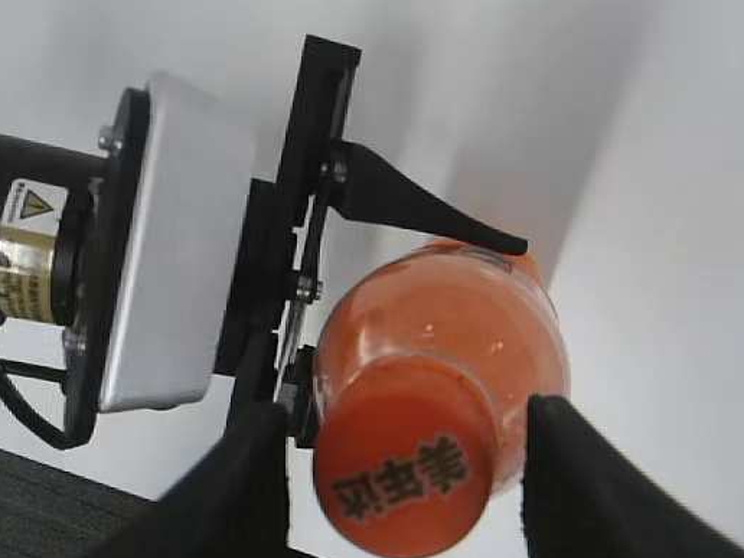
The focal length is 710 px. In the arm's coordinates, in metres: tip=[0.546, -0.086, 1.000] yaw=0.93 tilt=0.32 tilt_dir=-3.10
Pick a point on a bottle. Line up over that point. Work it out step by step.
Bottle: at (390, 404)
Spot straight below the gripper: (407, 455)
Gap right in the image ≈ -0.001 m
Gap up in the image ≈ 0.012 m
Image right, in the arm's axes = (cos(yaw), sin(yaw)) = (cos(0.93), sin(0.93)) = (0.598, 0.802)
Image up, in the arm's axes = (-sin(yaw), cos(yaw)) = (-0.802, 0.598)
Move = gap right · image right + gap up · image up = -0.001 · (0.598, 0.802) + 0.012 · (-0.802, 0.598) = (-0.010, 0.006) m
New position = tip + move = (0.546, -0.086) + (-0.010, 0.006) = (0.536, -0.080) m
Length of the move = √((-0.010)² + 0.006²) = 0.012 m
Lined up before moving (within 0.02 m)? 0.012 < 0.02, so yes
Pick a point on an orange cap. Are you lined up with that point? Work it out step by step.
Orange cap: at (405, 440)
Spot straight below the gripper: (407, 455)
Gap right in the image ≈ 0.002 m
Gap up in the image ≈ 0.006 m
Image right, in the arm's axes = (cos(yaw), sin(yaw)) = (cos(0.93), sin(0.93)) = (0.598, 0.802)
Image up, in the arm's axes = (-sin(yaw), cos(yaw)) = (-0.802, 0.598)
Move = gap right · image right + gap up · image up = 0.002 · (0.598, 0.802) + 0.006 · (-0.802, 0.598) = (-0.004, 0.005) m
New position = tip + move = (0.546, -0.086) + (-0.004, 0.005) = (0.542, -0.081) m
Length of the move = √((-0.004)² + 0.005²) = 0.006 m
Lined up (within 0.02 m)? 0.006 < 0.02, so yes
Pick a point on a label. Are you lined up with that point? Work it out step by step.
Label: at (33, 204)
Spot straight below the gripper: (407, 455)
Gap right in the image ≈ -0.126 m
Gap up in the image ≈ 0.038 m
Image right, in the arm's axes = (cos(yaw), sin(yaw)) = (cos(0.93), sin(0.93)) = (0.598, 0.802)
Image up, in the arm's axes = (-sin(yaw), cos(yaw)) = (-0.802, 0.598)
Move = gap right · image right + gap up · image up = -0.126 · (0.598, 0.802) + 0.038 · (-0.802, 0.598) = (-0.106, -0.078) m
New position = tip + move = (0.546, -0.086) + (-0.106, -0.078) = (0.440, -0.164) m
Length of the move = √((-0.106)² + (-0.078)²) = 0.132 m
Lined up (within 0.02 m)? 0.132 ≥ 0.02, so no
